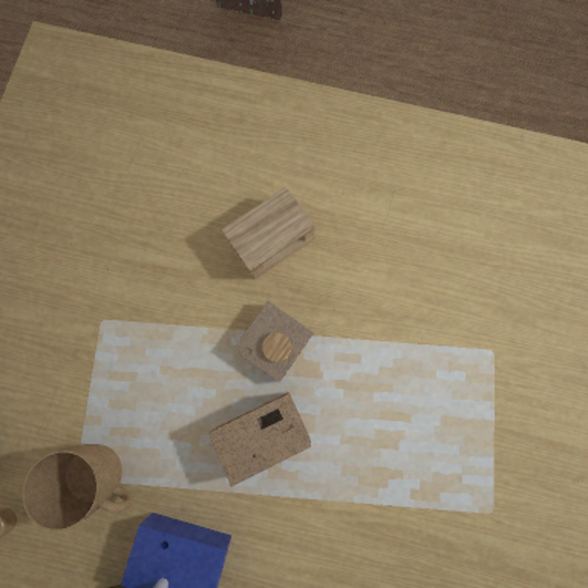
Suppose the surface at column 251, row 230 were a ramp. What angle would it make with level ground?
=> Approximately 0 deg
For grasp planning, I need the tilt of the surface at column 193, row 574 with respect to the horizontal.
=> Approximately 0 deg
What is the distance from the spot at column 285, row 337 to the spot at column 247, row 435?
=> Approximately 121 mm
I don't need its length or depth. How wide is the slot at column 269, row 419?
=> Approximately 14 mm
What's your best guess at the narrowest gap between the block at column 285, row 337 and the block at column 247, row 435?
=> Approximately 17 mm
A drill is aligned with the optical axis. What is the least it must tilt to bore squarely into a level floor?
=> Approximately 10 deg
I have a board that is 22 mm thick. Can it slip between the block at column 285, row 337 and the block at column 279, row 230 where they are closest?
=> Yes
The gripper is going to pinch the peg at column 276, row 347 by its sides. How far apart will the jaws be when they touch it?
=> Approximately 35 mm
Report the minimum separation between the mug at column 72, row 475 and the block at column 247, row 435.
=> Approximately 116 mm
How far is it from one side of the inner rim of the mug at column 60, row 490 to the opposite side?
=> Approximately 78 mm
